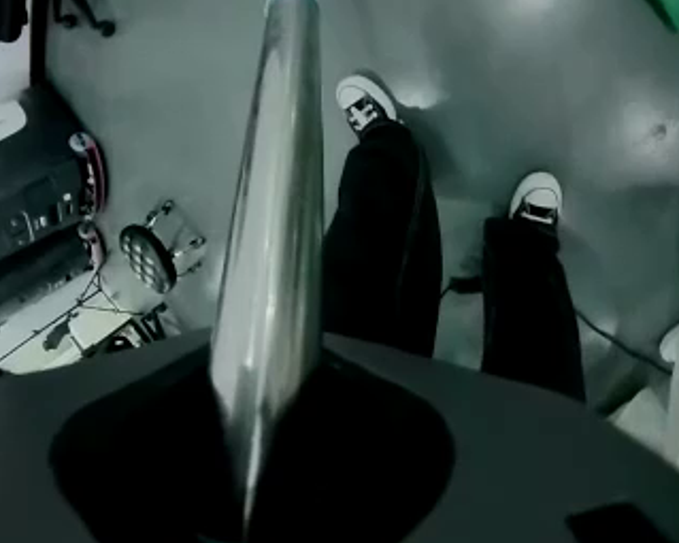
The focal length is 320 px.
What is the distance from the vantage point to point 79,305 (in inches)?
83.54

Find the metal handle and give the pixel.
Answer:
(279, 128)

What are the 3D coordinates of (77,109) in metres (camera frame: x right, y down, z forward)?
(-1.395, -0.788, 1.201)

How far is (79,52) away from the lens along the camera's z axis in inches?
37.06

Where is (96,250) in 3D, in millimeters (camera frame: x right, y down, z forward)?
(-1756, -51, 1980)

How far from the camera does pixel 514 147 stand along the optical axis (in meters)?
0.655

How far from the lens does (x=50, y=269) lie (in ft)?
5.787

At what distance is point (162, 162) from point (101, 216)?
1006 millimetres

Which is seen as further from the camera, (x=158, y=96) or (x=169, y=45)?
(x=158, y=96)

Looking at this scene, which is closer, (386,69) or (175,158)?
(386,69)

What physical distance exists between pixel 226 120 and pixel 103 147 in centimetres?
95.9

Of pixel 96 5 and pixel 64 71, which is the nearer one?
pixel 96 5

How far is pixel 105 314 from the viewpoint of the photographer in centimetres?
241.1

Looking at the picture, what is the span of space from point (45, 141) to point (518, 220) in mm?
1989

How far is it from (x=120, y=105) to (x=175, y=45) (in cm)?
50.4

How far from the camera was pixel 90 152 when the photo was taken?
1254 mm

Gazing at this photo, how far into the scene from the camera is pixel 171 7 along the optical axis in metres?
0.683

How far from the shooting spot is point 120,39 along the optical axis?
827mm
